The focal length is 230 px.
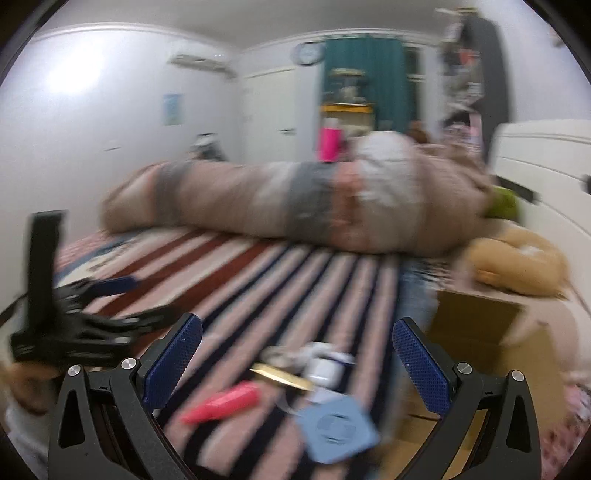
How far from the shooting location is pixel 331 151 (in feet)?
8.10

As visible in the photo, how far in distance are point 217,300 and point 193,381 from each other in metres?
0.21

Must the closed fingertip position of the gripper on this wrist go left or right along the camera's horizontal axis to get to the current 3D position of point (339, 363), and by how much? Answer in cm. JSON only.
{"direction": "right", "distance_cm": 6.8}

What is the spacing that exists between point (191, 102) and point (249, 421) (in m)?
3.16

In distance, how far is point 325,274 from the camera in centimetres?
57.0

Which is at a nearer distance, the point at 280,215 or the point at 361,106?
the point at 280,215

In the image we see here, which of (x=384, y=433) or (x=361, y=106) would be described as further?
(x=361, y=106)

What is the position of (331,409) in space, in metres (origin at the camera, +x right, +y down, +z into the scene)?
(0.046, 0.194, 0.229)

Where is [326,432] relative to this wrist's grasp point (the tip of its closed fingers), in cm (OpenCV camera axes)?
(3.6, 17.4, 7.3)

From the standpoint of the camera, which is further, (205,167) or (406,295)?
(205,167)

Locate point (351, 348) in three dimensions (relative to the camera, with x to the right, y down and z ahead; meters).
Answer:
(0.097, 0.165, 0.358)

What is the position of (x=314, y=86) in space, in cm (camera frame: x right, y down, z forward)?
(26.6, -226.8, 250.6)

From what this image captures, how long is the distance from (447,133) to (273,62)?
2616 millimetres

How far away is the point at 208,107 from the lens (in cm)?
247.7

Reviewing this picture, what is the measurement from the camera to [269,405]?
264 mm

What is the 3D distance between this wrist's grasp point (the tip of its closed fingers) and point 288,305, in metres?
0.34

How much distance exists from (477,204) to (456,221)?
0.297ft

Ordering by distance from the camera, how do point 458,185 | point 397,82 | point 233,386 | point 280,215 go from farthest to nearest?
point 397,82, point 280,215, point 458,185, point 233,386

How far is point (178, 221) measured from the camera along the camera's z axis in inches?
32.55

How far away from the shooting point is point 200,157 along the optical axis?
7.266 ft

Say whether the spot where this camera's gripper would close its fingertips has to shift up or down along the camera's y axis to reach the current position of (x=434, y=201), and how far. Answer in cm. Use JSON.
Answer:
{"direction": "up", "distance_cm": 16.8}

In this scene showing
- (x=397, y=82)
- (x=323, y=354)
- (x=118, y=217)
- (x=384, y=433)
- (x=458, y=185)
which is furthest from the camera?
(x=397, y=82)

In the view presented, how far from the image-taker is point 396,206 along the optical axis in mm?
526

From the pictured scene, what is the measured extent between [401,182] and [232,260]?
498 mm

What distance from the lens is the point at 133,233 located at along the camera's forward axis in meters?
0.79

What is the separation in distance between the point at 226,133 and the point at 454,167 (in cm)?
319.4

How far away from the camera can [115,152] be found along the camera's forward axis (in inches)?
61.60
